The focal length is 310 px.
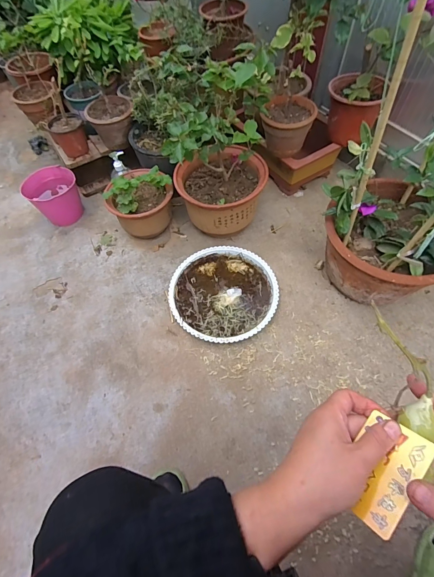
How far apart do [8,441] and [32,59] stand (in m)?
1.318

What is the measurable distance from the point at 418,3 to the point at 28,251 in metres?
1.192

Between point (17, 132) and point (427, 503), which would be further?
point (17, 132)

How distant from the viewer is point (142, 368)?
851 millimetres

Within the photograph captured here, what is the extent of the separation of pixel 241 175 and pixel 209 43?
1.572 ft

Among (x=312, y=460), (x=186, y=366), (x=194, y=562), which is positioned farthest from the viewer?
(x=186, y=366)

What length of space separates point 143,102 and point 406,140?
2.862 ft

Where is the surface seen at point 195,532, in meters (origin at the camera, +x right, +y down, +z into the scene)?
(-0.016, 0.179, 0.230)

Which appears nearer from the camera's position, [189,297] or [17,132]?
[189,297]

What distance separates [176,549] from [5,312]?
981 millimetres

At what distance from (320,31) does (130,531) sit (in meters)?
1.378

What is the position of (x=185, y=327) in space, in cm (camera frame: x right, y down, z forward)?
(-9.1, 10.9, 87.0)

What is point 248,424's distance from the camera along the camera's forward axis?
2.538 ft

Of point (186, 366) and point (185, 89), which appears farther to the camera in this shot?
point (185, 89)

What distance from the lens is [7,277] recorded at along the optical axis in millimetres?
1024

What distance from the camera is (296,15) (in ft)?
2.571

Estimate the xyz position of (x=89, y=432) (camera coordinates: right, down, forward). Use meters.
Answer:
(-0.322, 0.363, 0.775)

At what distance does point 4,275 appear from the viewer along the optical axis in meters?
1.030

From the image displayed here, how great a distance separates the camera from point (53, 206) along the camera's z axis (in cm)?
106.2

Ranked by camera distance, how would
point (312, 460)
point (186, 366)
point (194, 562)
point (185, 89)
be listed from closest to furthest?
1. point (194, 562)
2. point (312, 460)
3. point (186, 366)
4. point (185, 89)

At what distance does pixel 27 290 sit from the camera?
100.1cm

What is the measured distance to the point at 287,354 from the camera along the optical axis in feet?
2.816

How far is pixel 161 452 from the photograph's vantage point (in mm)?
745
